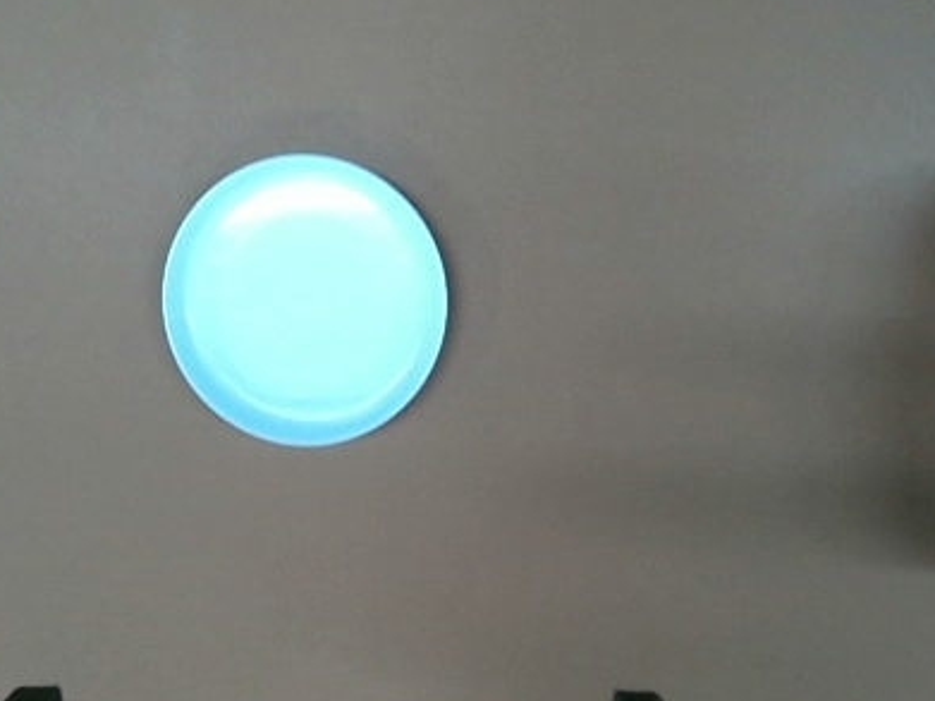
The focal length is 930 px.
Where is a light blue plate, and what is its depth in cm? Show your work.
Pixel: (304, 273)
Opposite edges: (304, 156), (304, 446)
Apparent size = 446 − 156 = 290 px
Actual size ≈ 18.6 cm
Distance from the camera = focal length × actual size / apparent size = 930 × 18.6 / 290 = 59.6 cm
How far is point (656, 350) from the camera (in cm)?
59.7
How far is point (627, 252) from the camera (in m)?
0.59
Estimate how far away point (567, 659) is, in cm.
63.7
